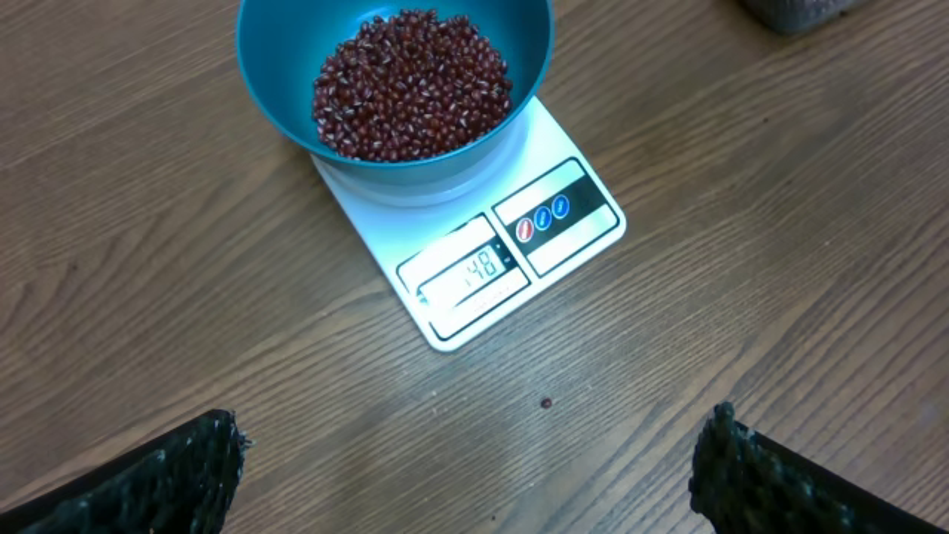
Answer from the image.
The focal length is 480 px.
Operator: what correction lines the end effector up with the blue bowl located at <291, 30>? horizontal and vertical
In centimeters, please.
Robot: 10.9 cm to the left; 7.4 cm up
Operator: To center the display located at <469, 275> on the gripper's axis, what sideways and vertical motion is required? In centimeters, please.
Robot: 0.4 cm to the left; 6.6 cm down
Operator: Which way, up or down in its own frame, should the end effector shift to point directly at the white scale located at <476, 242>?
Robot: down
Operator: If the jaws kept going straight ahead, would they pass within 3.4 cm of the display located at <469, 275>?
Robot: no
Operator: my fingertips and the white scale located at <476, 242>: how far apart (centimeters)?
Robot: 21.9 cm
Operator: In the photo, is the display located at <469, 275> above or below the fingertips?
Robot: above
